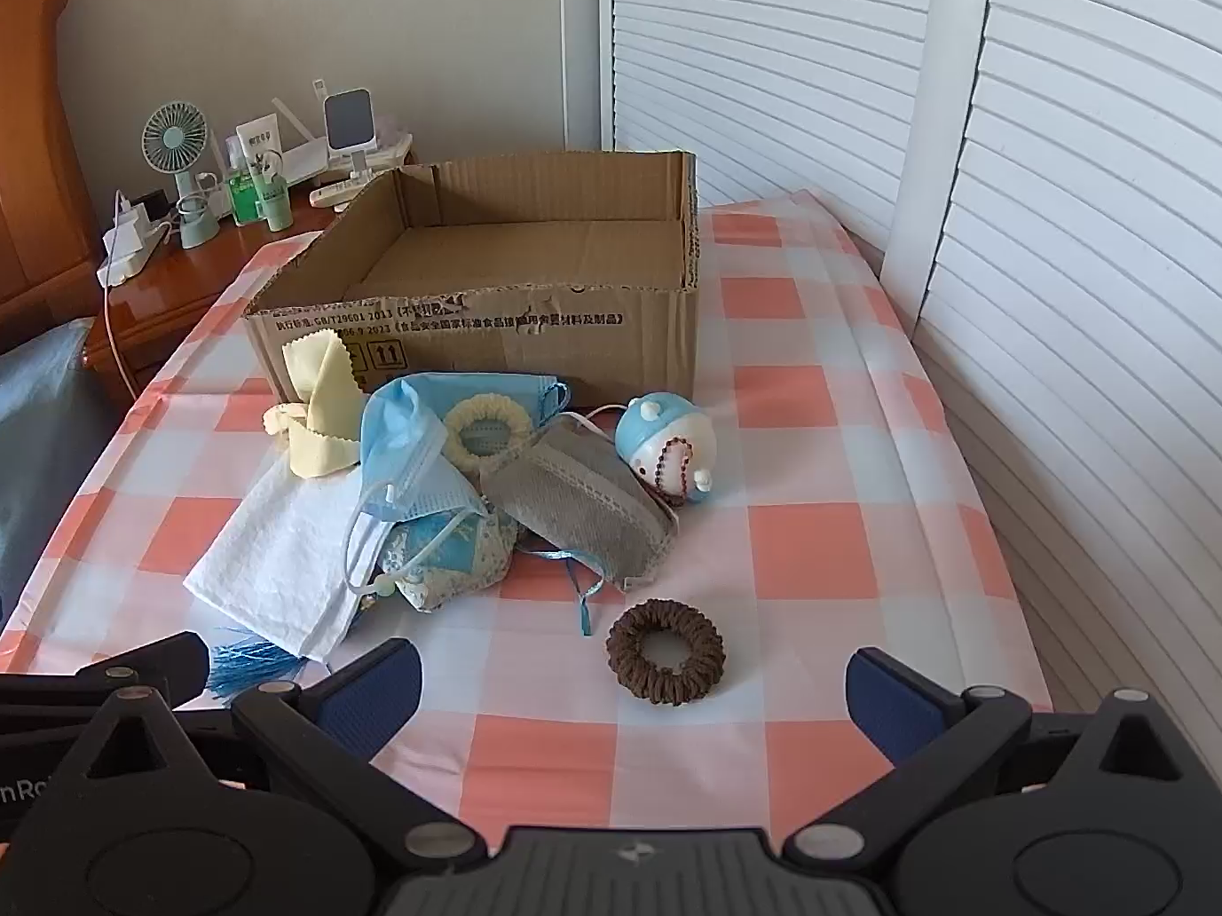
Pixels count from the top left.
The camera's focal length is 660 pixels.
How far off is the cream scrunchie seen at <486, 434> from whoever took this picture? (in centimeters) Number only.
31.7
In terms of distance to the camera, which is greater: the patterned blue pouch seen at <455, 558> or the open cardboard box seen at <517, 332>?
open cardboard box
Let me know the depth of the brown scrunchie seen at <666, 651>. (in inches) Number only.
10.2
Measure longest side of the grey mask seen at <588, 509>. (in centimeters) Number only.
8.4
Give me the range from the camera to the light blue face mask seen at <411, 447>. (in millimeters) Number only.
262
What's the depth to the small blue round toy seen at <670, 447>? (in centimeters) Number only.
29.3
